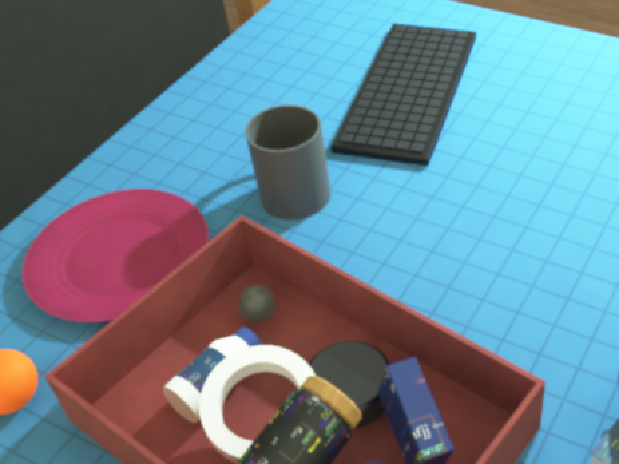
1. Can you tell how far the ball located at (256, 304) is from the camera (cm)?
The depth is 90.7 centimetres.
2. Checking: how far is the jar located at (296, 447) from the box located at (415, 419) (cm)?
Close to 10.4 centimetres.
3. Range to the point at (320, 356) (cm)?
84.7 centimetres from the camera.
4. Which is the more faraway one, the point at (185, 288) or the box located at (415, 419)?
The point at (185, 288) is farther.
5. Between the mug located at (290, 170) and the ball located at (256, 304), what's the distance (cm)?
Best guess: 17.1 centimetres.
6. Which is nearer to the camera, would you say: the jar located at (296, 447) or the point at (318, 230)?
Closer: the jar located at (296, 447)
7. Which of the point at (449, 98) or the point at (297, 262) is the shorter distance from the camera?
Going with the point at (297, 262).
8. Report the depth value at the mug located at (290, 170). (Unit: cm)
99.0 centimetres from the camera.
